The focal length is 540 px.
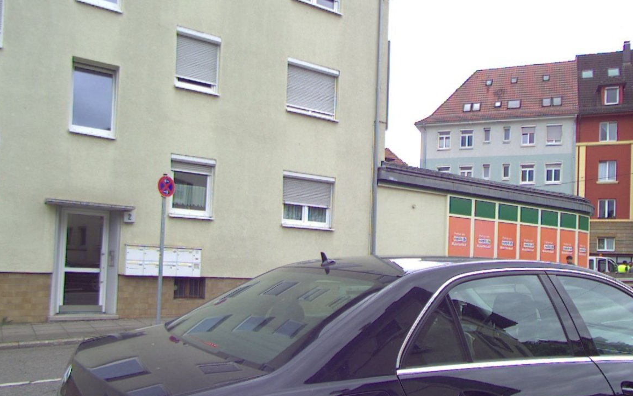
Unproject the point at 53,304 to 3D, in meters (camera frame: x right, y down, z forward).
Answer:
(-5.61, 2.19, 11.50)

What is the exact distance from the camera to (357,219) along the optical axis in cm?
1541

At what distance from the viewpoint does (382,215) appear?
16.0m

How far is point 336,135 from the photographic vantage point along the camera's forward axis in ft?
50.0

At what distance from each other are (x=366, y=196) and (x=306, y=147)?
2333 millimetres

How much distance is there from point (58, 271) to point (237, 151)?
4863mm

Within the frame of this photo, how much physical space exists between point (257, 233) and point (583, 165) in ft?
141

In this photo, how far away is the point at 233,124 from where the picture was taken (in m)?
13.7

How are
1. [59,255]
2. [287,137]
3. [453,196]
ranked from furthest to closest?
1. [453,196]
2. [287,137]
3. [59,255]

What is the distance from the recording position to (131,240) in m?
12.0

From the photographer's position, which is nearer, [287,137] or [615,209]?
[287,137]

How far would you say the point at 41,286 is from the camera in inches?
437

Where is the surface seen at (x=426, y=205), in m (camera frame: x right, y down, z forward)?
(3.45, 0.23, 16.95)

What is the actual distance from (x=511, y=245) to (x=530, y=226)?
124 centimetres

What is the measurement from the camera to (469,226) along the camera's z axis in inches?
701

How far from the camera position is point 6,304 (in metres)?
10.8

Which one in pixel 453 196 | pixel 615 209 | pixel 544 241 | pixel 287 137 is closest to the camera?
pixel 287 137

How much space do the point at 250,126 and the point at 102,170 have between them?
3.78m

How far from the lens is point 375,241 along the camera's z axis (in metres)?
15.8

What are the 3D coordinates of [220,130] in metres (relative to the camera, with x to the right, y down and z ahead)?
(-2.35, -1.57, 13.42)

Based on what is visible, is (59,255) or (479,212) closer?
(59,255)

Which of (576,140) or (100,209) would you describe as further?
(576,140)

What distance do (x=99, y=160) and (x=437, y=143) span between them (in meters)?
45.1
